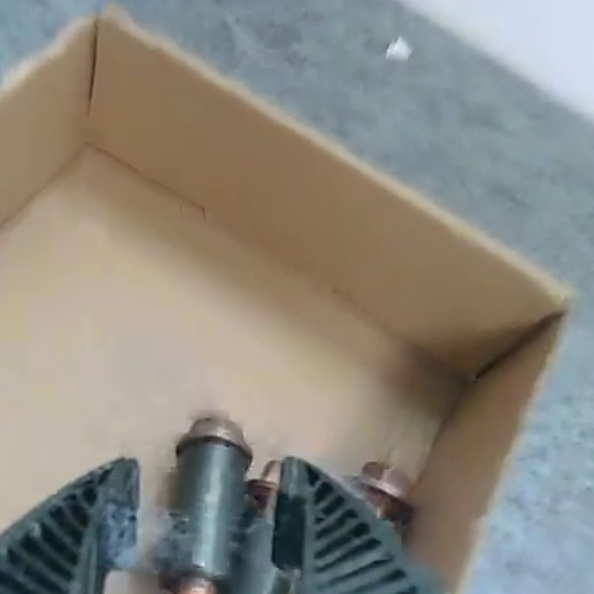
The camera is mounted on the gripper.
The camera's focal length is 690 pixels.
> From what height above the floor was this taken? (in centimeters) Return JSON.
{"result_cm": 19.4}
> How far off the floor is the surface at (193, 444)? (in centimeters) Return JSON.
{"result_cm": 1.9}
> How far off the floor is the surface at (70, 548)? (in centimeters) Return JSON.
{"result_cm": 8.7}
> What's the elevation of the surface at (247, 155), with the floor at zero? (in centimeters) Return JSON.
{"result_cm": 3.9}
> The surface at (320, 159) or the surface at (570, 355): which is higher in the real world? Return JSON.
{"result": "surface at (320, 159)"}
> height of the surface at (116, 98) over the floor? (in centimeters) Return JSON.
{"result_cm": 3.1}
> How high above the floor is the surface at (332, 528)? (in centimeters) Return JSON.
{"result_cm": 9.5}
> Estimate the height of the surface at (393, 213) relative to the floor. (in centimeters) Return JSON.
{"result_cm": 4.9}
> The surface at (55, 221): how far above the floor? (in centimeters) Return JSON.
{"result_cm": 0.0}
